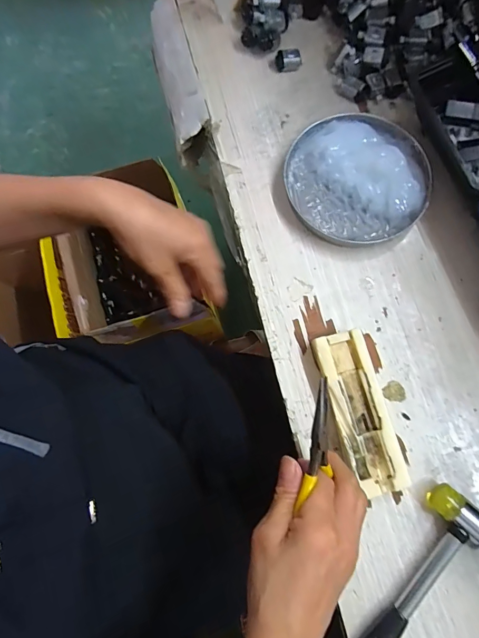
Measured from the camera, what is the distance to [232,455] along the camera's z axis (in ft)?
1.33

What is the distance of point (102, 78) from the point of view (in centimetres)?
131.7

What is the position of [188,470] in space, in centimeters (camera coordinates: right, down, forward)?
(-5.1, 15.8, 39.0)

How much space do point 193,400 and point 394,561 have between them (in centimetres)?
25.2

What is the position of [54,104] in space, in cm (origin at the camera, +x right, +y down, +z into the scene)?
(-60.3, -70.2, 128.2)

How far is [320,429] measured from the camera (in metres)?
0.25

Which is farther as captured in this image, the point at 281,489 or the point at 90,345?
the point at 90,345

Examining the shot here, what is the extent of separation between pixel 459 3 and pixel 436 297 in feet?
1.05

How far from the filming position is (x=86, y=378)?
16.36 inches

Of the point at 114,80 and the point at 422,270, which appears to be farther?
the point at 114,80

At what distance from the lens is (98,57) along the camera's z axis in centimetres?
142.8

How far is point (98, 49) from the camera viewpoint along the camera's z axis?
4.679 feet

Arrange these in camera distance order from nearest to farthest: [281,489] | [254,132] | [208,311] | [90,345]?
1. [281,489]
2. [254,132]
3. [90,345]
4. [208,311]

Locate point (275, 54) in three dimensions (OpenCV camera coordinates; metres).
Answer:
(0.043, -0.301, 0.428)

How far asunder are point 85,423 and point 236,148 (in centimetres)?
33.0

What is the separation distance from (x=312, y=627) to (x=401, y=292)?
10.93 inches

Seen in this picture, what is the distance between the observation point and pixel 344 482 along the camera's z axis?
25.8 centimetres

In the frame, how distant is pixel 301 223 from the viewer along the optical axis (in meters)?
0.38

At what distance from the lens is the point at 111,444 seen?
1.270 feet

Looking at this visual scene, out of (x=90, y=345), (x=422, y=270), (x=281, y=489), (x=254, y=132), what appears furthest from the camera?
(x=90, y=345)

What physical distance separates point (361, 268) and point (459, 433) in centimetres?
17.7

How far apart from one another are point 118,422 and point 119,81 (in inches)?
52.47

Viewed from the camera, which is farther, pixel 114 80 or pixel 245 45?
pixel 114 80
